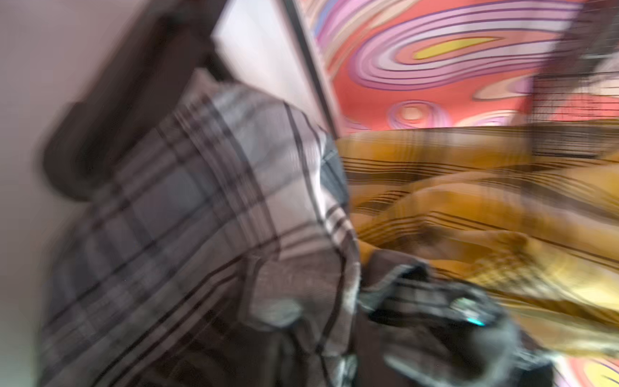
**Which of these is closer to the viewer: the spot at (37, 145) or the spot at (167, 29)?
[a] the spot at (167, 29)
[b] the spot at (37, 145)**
b

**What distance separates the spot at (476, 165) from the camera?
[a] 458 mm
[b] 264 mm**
a

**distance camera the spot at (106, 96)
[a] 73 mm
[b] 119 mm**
b

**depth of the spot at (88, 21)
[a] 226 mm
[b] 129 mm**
b

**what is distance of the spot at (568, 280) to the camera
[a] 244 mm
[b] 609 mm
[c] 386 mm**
a

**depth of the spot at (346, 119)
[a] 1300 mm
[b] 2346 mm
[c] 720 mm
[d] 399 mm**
c

